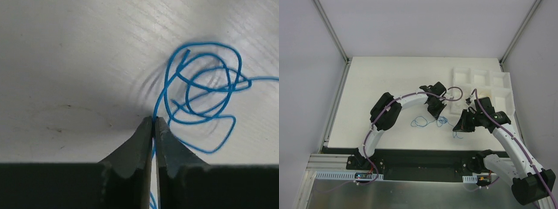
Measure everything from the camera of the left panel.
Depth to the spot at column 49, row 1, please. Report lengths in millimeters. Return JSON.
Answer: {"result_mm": 101}
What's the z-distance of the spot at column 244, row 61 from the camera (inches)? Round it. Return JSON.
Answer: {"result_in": 6}
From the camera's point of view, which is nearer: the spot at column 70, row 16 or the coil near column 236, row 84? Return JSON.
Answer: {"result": "spot at column 70, row 16"}
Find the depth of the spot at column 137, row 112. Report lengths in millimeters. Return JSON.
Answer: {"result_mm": 144}
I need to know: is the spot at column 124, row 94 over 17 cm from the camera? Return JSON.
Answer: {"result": false}
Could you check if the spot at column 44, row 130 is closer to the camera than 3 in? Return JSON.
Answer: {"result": false}
